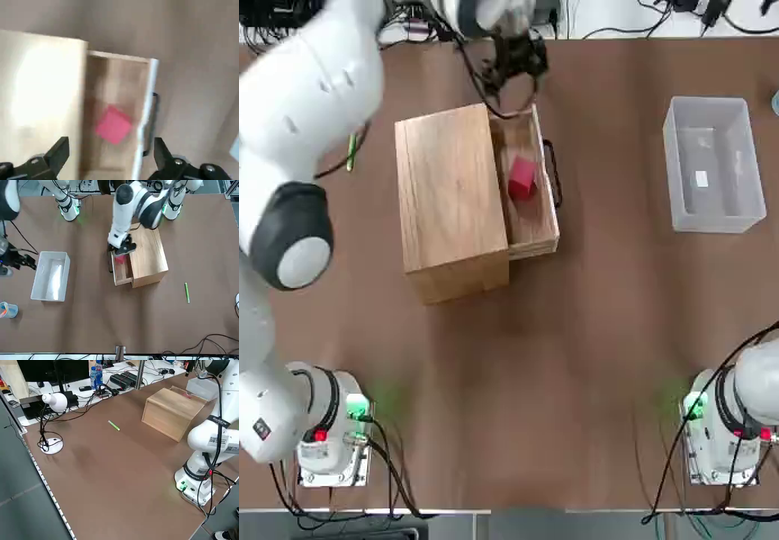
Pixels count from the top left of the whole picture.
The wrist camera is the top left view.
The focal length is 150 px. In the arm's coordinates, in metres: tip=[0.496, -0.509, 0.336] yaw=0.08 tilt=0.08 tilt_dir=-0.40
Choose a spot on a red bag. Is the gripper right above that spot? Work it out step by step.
Red bag: at (114, 124)
Where the gripper would land: (112, 93)
Offset right in the picture ≈ 0.003 m
Offset up in the picture ≈ -0.050 m
Picture right, in the arm's axes = (cos(yaw), sin(yaw)) = (cos(0.08), sin(0.08)) = (0.997, 0.080)
Picture up, in the arm's axes = (-sin(yaw), cos(yaw)) = (-0.080, 0.997)
Move = offset right × picture right + offset up × picture up = 0.003 × (0.997, 0.080) + (-0.050) × (-0.080, 0.997) = (0.007, -0.050) m
Goal = tip + move = (0.496, -0.509) + (0.007, -0.050) = (0.503, -0.559) m
Distance to move = √(0.007² + (-0.050)²) = 0.050 m
Lined up (within 0.02 m)? 0.050 ≥ 0.02, so no
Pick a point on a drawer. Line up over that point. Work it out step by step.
Drawer: at (115, 165)
Where the gripper would land: (112, 93)
Offset right in the picture ≈ 0.007 m
Offset up in the picture ≈ -0.238 m
Picture right, in the arm's axes = (cos(yaw), sin(yaw)) = (cos(0.08), sin(0.08)) = (0.997, 0.080)
Picture up, in the arm's axes = (-sin(yaw), cos(yaw)) = (-0.080, 0.997)
Move = offset right × picture right + offset up × picture up = 0.007 × (0.997, 0.080) + (-0.238) × (-0.080, 0.997) = (0.026, -0.237) m
Goal = tip + move = (0.496, -0.509) + (0.026, -0.237) = (0.522, -0.746) m
Distance to move = √(0.026² + (-0.237)²) = 0.238 m
Lined up to begin with (within 0.02 m)? 0.238 ≥ 0.02, so no
